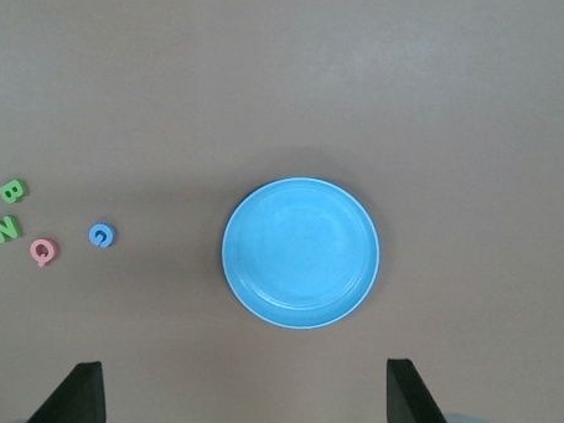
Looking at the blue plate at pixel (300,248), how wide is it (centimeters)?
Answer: About 20 centimeters, judging by the image.
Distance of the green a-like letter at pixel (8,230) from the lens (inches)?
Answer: About 25 inches.
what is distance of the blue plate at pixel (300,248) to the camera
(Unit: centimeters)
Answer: Approximately 62 centimeters.
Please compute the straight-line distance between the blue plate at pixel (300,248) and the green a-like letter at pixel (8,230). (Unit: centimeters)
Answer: About 39 centimeters, straight-line.
